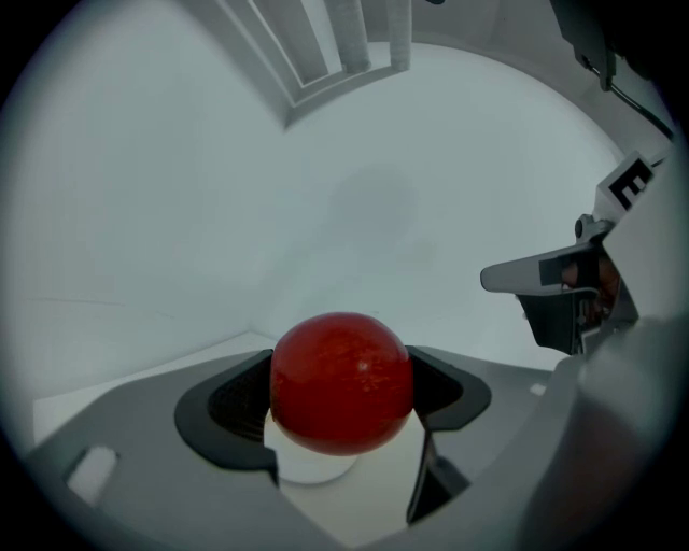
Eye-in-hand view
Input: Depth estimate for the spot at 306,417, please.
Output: 6.2 centimeters
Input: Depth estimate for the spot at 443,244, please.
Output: 39.6 centimeters
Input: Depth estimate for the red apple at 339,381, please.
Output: 6.6 centimeters
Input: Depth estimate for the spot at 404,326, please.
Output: 41.9 centimeters
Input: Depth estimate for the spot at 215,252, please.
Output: 38.9 centimeters
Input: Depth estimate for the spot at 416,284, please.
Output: 41.2 centimeters
